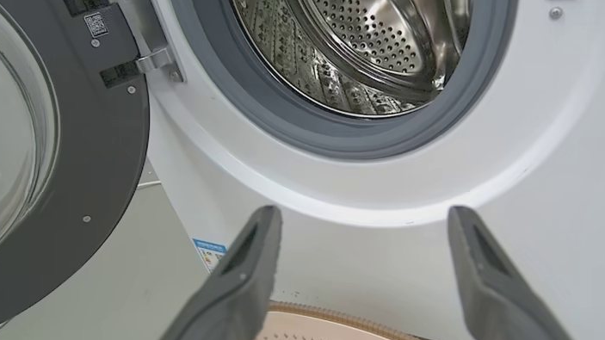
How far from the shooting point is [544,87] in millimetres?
333

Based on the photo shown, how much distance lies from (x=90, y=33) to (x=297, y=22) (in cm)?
43.8

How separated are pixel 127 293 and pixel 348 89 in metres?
0.59

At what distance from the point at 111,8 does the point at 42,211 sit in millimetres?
221

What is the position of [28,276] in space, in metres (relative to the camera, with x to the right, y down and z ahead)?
(-0.295, 0.116, 0.486)

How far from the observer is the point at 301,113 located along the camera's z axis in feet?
1.71

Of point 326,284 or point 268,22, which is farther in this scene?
point 268,22

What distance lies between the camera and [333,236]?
533mm

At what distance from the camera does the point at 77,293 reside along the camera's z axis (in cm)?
91.8

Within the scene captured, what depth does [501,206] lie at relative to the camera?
1.282ft

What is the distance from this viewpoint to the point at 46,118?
447mm

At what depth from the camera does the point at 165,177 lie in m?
0.64

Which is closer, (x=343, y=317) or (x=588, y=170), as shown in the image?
(x=588, y=170)

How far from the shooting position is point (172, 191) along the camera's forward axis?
0.65 m

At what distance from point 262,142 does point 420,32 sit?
0.39 meters

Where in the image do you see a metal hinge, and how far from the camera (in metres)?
[140, 19], 0.491 metres

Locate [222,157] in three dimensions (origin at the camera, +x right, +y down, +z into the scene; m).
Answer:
(-0.102, -0.015, 0.567)

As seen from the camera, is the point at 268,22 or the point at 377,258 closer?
the point at 377,258
